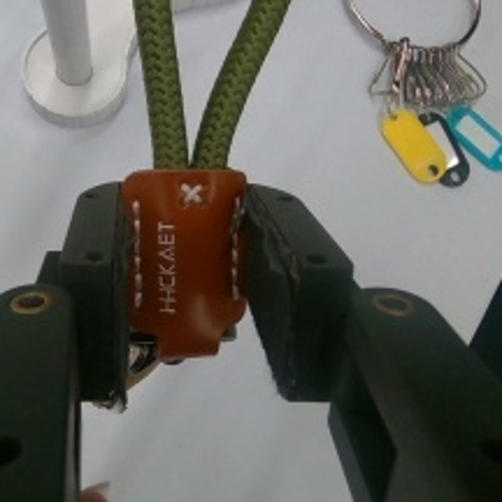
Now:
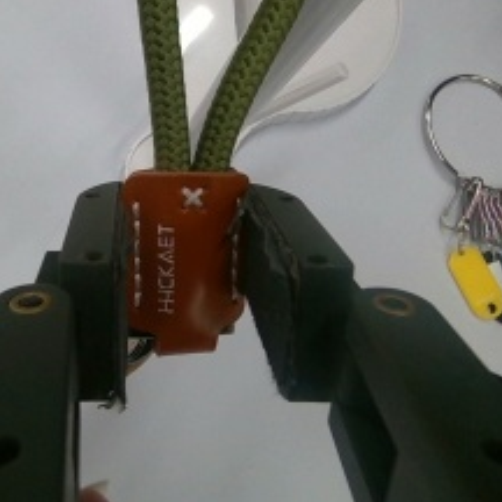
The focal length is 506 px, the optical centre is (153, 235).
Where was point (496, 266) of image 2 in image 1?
[434, 127]
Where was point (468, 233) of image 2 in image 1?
[399, 95]
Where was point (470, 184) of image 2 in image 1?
[398, 47]
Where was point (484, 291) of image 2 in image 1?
[423, 154]
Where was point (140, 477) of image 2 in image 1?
hidden
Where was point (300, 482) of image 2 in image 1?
[237, 360]
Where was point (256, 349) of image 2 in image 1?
hidden
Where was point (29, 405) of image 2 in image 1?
on the gripper
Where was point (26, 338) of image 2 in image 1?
on the gripper
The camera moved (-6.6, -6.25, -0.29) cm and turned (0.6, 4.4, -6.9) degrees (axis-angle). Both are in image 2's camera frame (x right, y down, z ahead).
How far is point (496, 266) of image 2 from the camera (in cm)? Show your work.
Match in image 1: (434, 127)
Lens distortion: small
Corrected for the turn = (434, 127) rotated by (-0.6, -4.4, 6.9) degrees = (395, 167)
Shift in x = 395 - 496 = -101 px
Pixels from centre = 395 - 153 = 242 px
Depth = (focal length * move right - pixels from centre * move ahead) / shift = (506 * (-6.6) - 242 * (-0.29)) / (-101) = (-3339.6 - (-70.18)) / (-101) = -3269.42 / (-101) = 32.4 cm
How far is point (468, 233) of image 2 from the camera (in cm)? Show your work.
Match in image 1: (399, 95)
Lens distortion: small
Corrected for the turn = (399, 95) rotated by (-0.6, -4.4, 6.9) degrees = (366, 132)
Shift in x = 366 - 468 = -102 px
Pixels from centre = 366 - 153 = 213 px
Depth = (focal length * move right - pixels from centre * move ahead) / shift = (506 * (-6.6) - 213 * (-0.29)) / (-102) = (-3339.6 - (-61.77)) / (-102) = -3277.83 / (-102) = 32.1 cm
